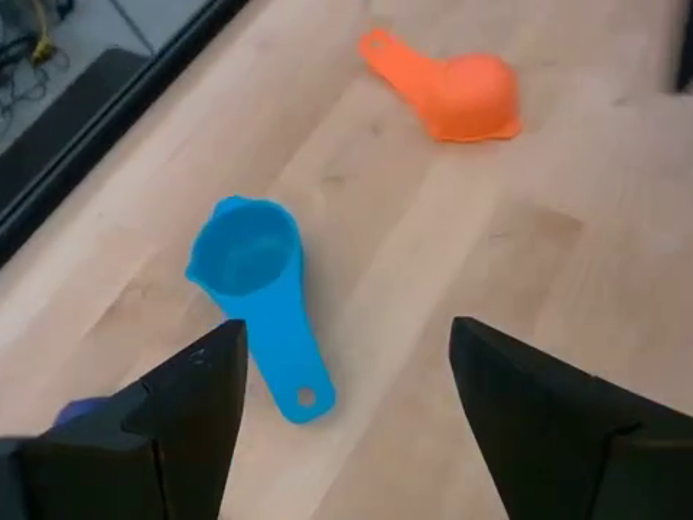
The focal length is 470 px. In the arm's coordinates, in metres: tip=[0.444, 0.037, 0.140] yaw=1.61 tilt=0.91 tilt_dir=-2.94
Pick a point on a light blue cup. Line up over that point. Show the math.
Light blue cup: at (253, 275)
Going straight down, the gripper lands at: (389, 451)
Error right in the image ≈ -0.074 m
Error up in the image ≈ 0.107 m
Image right, in the arm's axes = (cos(yaw), sin(yaw)) = (cos(1.61), sin(1.61)) = (-0.039, 0.999)
Image up, in the arm's axes = (-sin(yaw), cos(yaw)) = (-0.999, -0.039)
Move = error right * image right + error up * image up = -0.074 * (-0.039, 0.999) + 0.107 * (-0.999, -0.039) = (-0.104, -0.078) m
Target = tip + move = (0.444, 0.037) + (-0.104, -0.078) = (0.340, -0.041) m
Distance to move = sqrt((-0.104)^2 + (-0.078)^2) = 0.130 m
Lined up already (within 0.02 m)? 0.130 >= 0.02, so no
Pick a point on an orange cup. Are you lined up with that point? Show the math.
Orange cup: at (462, 94)
Going straight down, the gripper lands at: (389, 451)
Error right in the image ≈ 0.068 m
Error up in the image ≈ 0.201 m
Image right, in the arm's axes = (cos(yaw), sin(yaw)) = (cos(1.61), sin(1.61)) = (-0.039, 0.999)
Image up, in the arm's axes = (-sin(yaw), cos(yaw)) = (-0.999, -0.039)
Move = error right * image right + error up * image up = 0.068 * (-0.039, 0.999) + 0.201 * (-0.999, -0.039) = (-0.203, 0.060) m
Target = tip + move = (0.444, 0.037) + (-0.203, 0.060) = (0.241, 0.097) m
Distance to move = sqrt((-0.203)^2 + 0.060^2) = 0.212 m
Lined up (within 0.02 m)? 0.212 >= 0.02, so no
